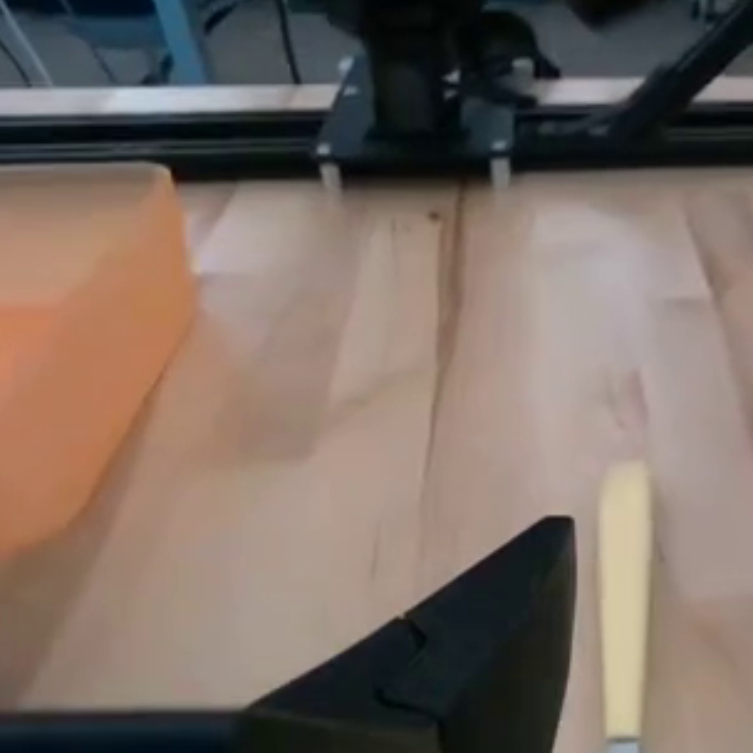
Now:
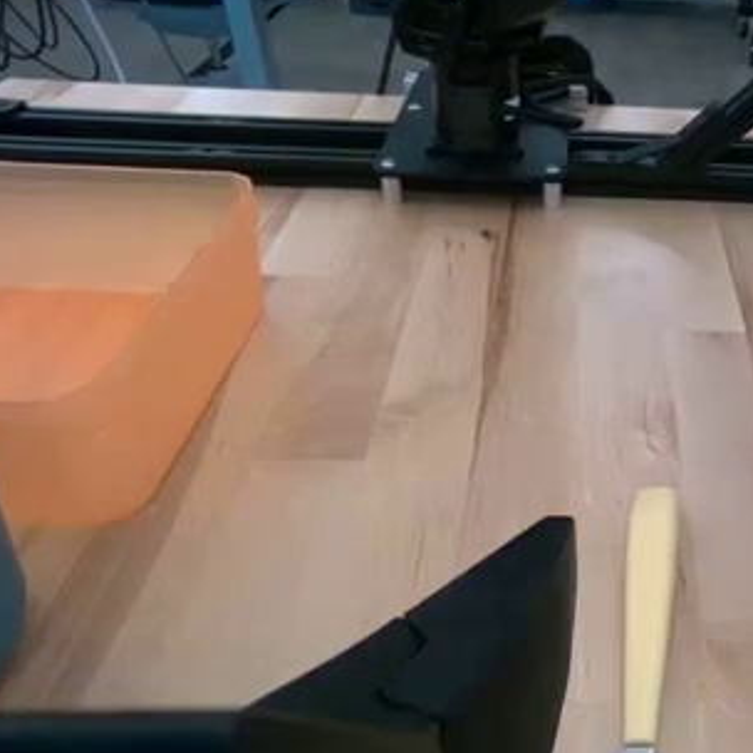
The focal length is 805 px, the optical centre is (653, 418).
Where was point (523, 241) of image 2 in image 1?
[473, 221]
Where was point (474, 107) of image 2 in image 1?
[410, 85]
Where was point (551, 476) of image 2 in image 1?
[513, 459]
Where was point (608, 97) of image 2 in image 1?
[554, 71]
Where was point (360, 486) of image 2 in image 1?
[308, 486]
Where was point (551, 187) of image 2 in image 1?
[498, 162]
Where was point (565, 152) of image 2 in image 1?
[512, 126]
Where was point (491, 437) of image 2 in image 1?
[448, 424]
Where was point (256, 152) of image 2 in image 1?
[184, 147]
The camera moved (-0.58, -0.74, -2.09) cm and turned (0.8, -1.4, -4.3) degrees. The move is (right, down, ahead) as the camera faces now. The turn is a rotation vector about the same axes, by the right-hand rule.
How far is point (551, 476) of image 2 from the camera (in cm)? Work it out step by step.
In image 1: (513, 459)
Lens distortion: small
Corrected for the turn = (513, 459) rotated by (-0.8, 1.4, 4.3) degrees = (530, 460)
Disparity in x = 530 - 551 = -21 px
Pixels from centre = 530 - 653 = -123 px
Depth = (focal length * move right - pixels from centre * move ahead) / disparity = (805 * (-0.58) - (-123) * (-2.09)) / (-21) = (-466.9 - 257.07) / (-21) = -723.97 / (-21) = 34.5 cm
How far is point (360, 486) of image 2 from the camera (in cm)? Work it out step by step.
In image 1: (308, 486)
Lens distortion: small
Corrected for the turn = (308, 486) rotated by (-0.8, 1.4, 4.3) degrees = (326, 471)
Disparity in x = 326 - 360 = -34 px
Pixels from centre = 326 - 653 = -327 px
Depth = (focal length * move right - pixels from centre * move ahead) / disparity = (805 * (-0.58) - (-327) * (-2.09)) / (-34) = (-466.9 - 683.43) / (-34) = -1150.33 / (-34) = 33.8 cm
